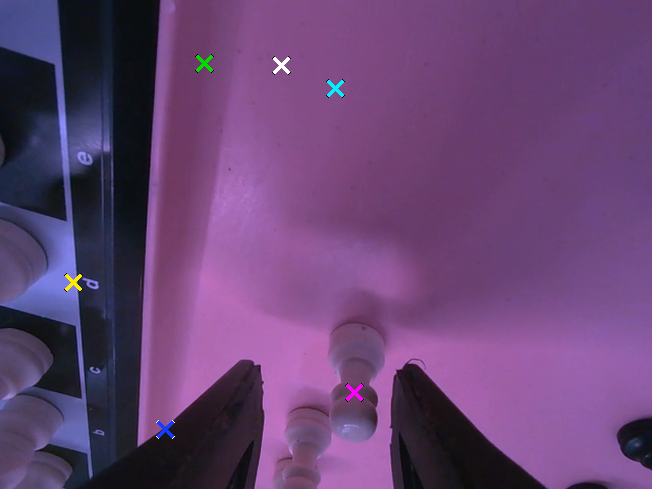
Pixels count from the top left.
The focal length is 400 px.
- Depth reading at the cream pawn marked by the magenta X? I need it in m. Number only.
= 0.093
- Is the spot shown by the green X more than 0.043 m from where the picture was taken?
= yes
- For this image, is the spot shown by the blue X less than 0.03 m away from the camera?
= no
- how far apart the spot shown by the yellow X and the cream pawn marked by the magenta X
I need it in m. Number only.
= 0.070
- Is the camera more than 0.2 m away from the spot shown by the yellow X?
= no
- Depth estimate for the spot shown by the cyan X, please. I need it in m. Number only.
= 0.076
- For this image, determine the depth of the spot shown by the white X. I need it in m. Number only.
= 0.075
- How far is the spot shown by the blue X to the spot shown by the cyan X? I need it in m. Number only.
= 0.066
